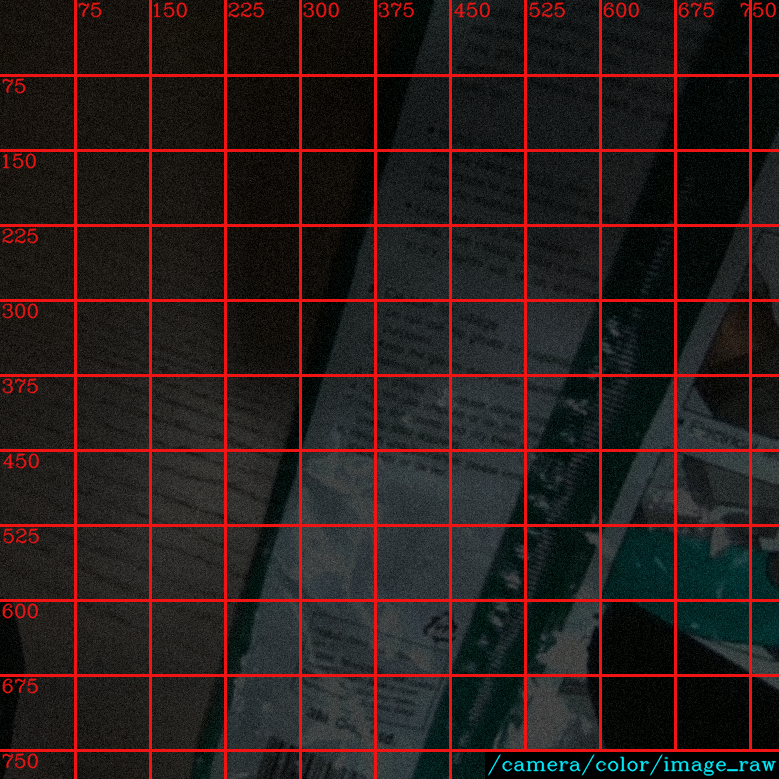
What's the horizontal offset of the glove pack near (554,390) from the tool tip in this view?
Right 5.6 cm
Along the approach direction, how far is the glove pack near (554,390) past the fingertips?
About 6.6 cm
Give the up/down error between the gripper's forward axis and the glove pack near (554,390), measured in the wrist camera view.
Up 0.6 cm
